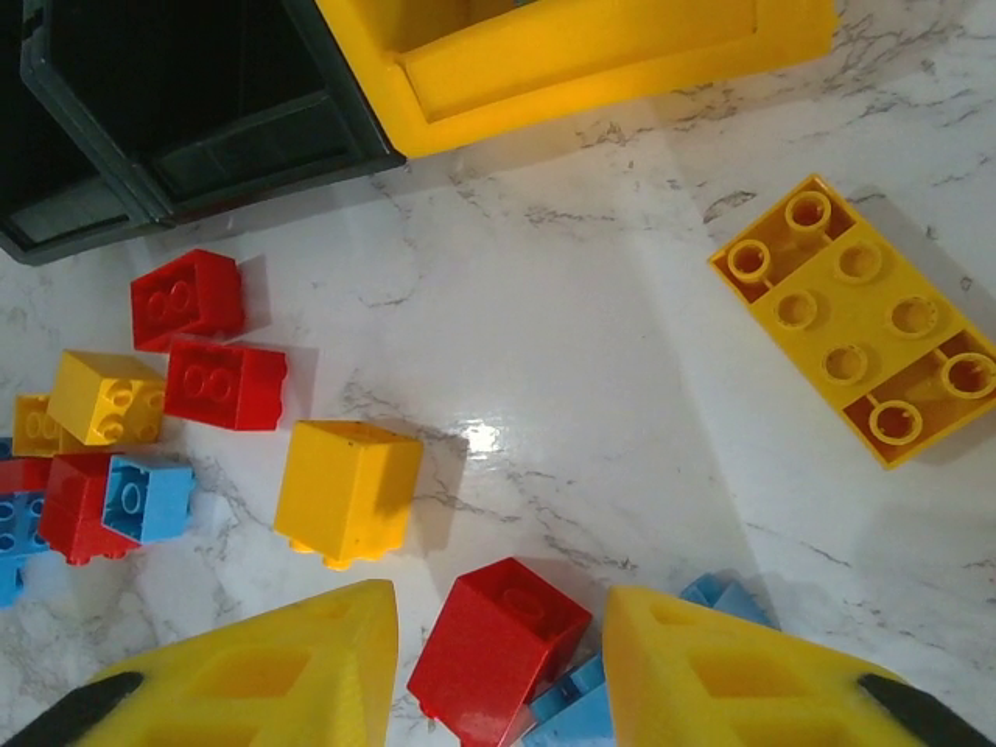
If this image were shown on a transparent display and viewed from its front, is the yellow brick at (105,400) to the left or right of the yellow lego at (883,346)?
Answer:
left
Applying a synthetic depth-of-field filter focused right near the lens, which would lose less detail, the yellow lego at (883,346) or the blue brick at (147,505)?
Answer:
the yellow lego
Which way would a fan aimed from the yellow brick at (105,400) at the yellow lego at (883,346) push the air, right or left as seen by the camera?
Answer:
right
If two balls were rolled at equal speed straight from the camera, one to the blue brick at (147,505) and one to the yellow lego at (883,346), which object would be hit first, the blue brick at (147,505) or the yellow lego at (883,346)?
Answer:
the yellow lego
